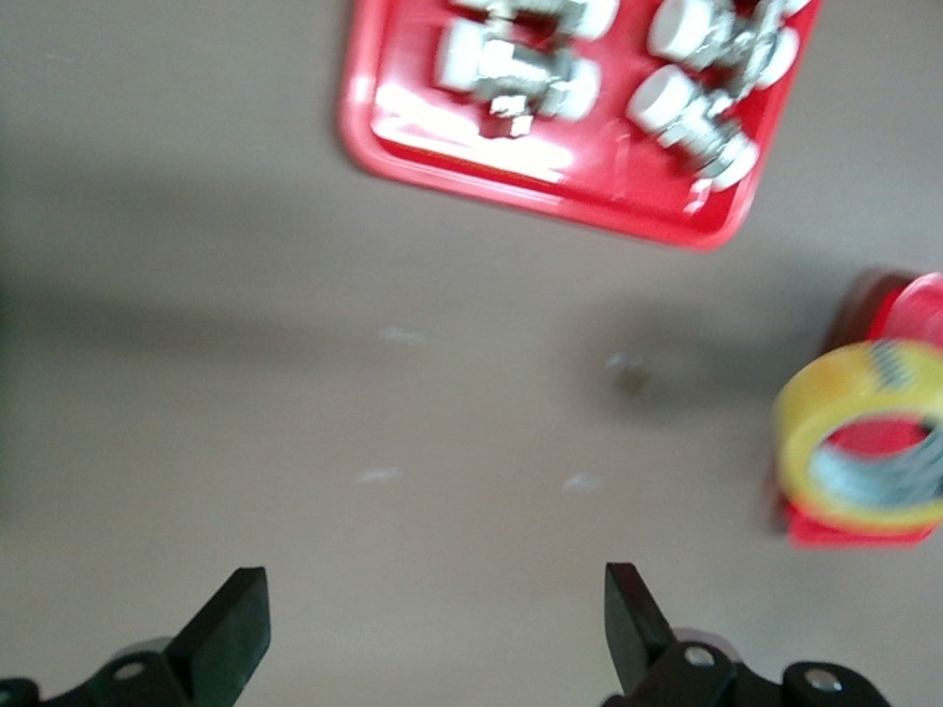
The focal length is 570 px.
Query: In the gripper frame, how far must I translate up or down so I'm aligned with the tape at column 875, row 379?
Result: The up/down move of the end effector in its own frame that lines it up with the tape at column 875, row 379 is 1.2in up.
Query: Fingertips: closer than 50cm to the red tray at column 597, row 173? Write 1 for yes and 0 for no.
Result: 1
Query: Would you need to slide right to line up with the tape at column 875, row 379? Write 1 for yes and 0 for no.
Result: 1
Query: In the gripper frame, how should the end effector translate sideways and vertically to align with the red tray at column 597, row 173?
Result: The gripper should go 4.2in to the right and 7.3in up.
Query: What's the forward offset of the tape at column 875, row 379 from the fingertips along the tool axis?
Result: 8.2in along the approach axis.
